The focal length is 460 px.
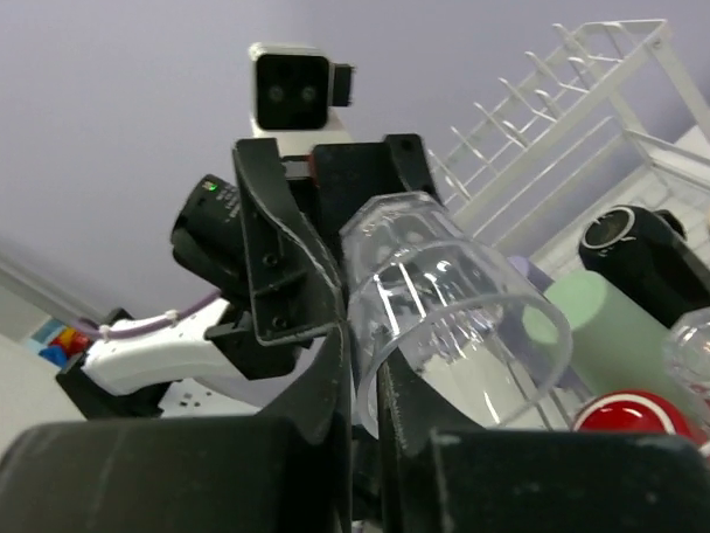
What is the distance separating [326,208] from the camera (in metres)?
0.23

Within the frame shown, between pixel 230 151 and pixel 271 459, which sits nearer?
pixel 271 459

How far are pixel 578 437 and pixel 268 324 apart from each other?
189mm

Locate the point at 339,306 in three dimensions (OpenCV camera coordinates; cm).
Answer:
(-0.5, 1.4, 15.5)

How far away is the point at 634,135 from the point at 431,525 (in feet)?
2.00

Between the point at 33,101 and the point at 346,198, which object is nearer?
the point at 346,198

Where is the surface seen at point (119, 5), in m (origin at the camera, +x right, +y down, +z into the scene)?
(-0.293, -0.325, 0.580)

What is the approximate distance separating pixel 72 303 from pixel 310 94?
0.68 metres

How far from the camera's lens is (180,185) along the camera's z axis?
0.68 m

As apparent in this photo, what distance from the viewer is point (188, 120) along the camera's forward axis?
64.0 centimetres

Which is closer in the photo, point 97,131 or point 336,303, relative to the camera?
point 336,303

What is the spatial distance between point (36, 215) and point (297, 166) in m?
0.63

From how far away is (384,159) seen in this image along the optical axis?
246mm

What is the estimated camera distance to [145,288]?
74.9 centimetres

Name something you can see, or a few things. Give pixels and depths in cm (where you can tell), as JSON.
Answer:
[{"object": "black cup", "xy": [641, 244], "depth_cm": 36.1}, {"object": "clear cup", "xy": [454, 295]}]

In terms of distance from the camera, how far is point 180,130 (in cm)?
64.5

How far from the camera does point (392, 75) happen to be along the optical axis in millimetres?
621

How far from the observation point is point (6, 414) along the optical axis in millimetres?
2194
